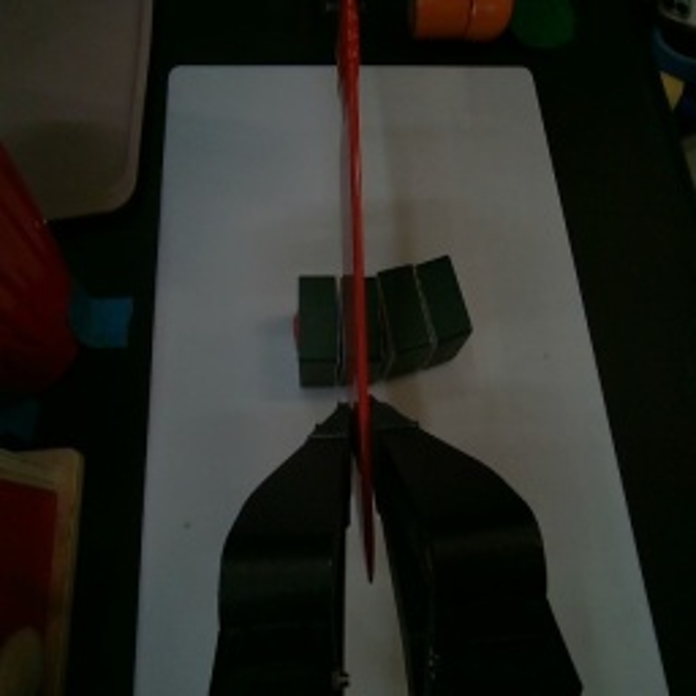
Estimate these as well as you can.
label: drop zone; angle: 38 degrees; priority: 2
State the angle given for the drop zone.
38 degrees
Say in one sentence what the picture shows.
A black gripper holds a thin red blade-like object over a row of dark green block-like pieces on a white board.
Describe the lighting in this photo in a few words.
Dim and rather dark
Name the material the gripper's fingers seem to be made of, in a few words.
Black plastic
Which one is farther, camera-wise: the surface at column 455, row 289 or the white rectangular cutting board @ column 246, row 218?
The white rectangular cutting board @ column 246, row 218 is further.
